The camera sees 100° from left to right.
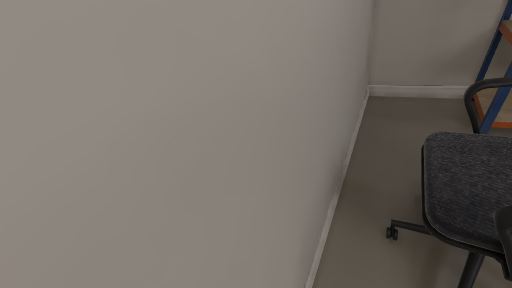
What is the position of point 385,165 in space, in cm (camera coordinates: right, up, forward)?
(78.6, -13.0, 132.0)

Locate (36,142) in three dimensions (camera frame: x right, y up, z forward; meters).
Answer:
(-0.134, 0.001, 0.133)

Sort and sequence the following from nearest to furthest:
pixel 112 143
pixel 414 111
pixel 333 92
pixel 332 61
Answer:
pixel 112 143 < pixel 332 61 < pixel 333 92 < pixel 414 111

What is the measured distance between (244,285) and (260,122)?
0.302m

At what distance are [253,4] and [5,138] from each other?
29.6 centimetres

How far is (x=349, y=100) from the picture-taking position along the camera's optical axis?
1145 millimetres

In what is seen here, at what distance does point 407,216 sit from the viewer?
1.057 m

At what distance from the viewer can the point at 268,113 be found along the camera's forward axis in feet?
1.269

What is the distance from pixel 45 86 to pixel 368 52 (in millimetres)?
1830

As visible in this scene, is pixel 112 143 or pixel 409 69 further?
pixel 409 69

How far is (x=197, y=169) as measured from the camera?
255 millimetres

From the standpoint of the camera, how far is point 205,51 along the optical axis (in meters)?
0.239

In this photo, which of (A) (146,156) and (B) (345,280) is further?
(B) (345,280)

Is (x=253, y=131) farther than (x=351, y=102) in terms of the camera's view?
No

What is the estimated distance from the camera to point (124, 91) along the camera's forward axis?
6.80 inches

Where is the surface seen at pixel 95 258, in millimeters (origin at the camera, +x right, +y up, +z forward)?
(-127, -91, 172)

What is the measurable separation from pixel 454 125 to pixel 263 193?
1.675m

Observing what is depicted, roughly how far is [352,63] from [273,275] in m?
0.985

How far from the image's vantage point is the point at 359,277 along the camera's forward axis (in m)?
0.908

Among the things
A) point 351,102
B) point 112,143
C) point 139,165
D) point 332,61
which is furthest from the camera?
point 351,102

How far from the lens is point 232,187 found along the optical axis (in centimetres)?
32.3

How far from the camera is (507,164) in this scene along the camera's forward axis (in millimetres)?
664

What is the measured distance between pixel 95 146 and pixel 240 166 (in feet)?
0.655
